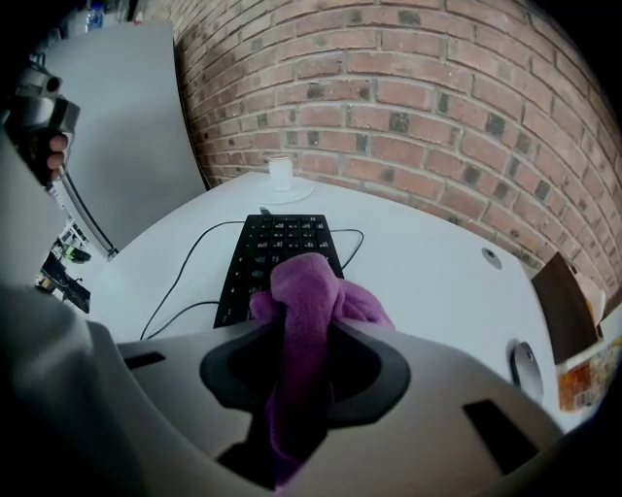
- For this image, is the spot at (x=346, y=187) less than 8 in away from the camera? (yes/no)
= No.
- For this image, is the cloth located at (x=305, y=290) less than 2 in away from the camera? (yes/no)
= No.
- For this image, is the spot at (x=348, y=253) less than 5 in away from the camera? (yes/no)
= No.
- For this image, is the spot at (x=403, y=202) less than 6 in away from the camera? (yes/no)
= No.
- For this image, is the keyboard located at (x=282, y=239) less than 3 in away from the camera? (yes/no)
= No.
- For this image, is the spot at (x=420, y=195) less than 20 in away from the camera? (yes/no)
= Yes.
